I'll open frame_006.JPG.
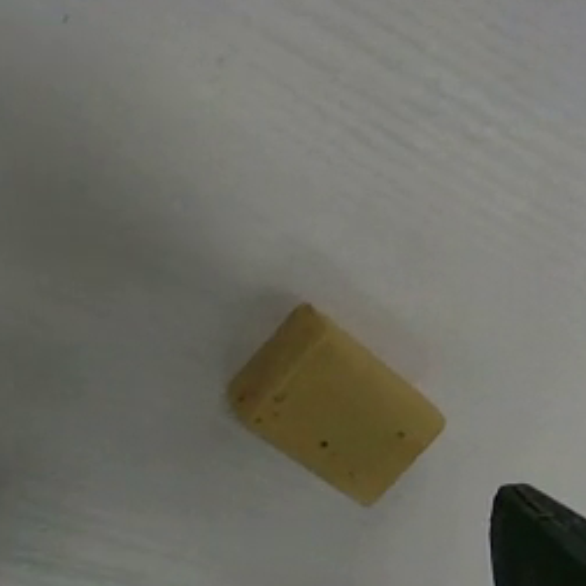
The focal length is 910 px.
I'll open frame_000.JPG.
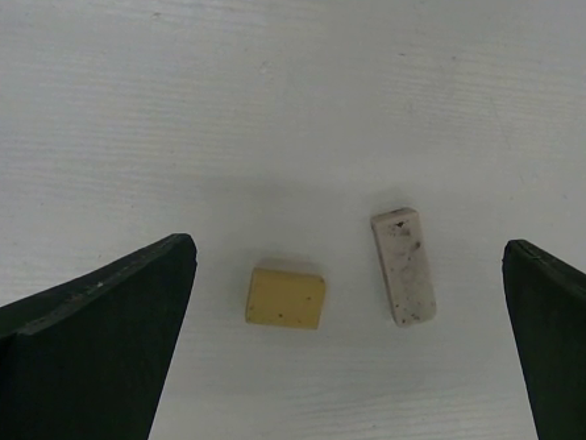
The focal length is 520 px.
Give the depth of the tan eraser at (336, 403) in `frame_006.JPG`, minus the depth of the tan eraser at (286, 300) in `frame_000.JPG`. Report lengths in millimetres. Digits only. -73
